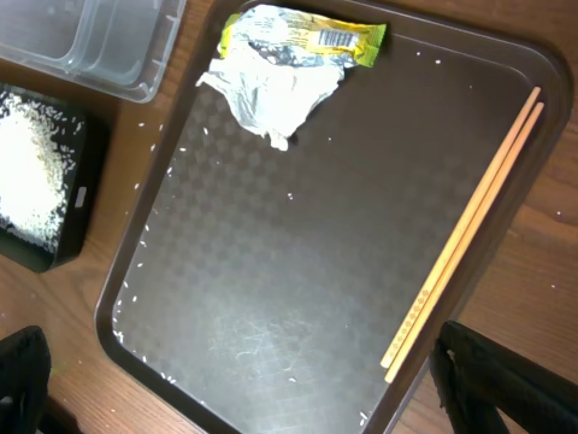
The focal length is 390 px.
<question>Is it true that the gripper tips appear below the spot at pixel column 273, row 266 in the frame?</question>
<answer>Yes.</answer>
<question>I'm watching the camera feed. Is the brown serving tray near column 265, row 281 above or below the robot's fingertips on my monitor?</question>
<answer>Above.</answer>
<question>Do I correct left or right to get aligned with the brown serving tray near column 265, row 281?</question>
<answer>Right.</answer>
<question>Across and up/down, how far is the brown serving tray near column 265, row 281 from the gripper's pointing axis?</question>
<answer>1.1in right; 5.3in down.</answer>
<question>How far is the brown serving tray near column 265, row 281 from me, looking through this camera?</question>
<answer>14.3in.</answer>
